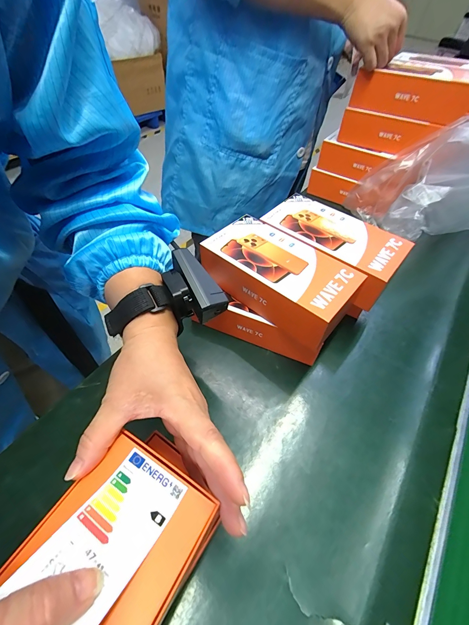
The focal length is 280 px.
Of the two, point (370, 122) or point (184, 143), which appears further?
point (184, 143)

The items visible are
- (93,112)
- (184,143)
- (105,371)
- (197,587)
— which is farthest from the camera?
(184,143)

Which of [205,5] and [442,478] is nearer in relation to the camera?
[442,478]

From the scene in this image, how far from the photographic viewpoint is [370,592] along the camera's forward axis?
0.781 feet

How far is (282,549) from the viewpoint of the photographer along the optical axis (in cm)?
25.7

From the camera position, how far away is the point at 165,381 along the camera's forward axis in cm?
20.9

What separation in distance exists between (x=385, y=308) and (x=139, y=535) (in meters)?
0.426

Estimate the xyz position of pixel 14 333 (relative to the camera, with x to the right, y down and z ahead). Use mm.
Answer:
(-275, 26, 354)

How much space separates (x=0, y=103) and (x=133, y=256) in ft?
0.411

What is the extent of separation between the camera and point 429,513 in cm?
27.3

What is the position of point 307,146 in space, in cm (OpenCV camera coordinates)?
(17.0, -38.4, 65.7)

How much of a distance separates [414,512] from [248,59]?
693 millimetres

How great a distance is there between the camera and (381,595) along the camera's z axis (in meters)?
0.237

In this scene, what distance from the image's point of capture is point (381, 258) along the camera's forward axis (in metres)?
0.338

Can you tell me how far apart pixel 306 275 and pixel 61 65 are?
0.258 meters

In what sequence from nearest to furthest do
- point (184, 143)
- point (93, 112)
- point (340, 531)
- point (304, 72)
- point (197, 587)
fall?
point (93, 112) → point (197, 587) → point (340, 531) → point (304, 72) → point (184, 143)

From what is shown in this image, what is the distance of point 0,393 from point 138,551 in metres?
0.331

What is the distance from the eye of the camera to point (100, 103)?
0.203 meters

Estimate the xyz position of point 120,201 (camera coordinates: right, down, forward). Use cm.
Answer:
(-10.1, -9.8, 25.1)

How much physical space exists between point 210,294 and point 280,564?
24.6 cm

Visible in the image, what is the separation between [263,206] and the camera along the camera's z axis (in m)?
0.674

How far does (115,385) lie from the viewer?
211mm

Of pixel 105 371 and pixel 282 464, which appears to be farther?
pixel 105 371
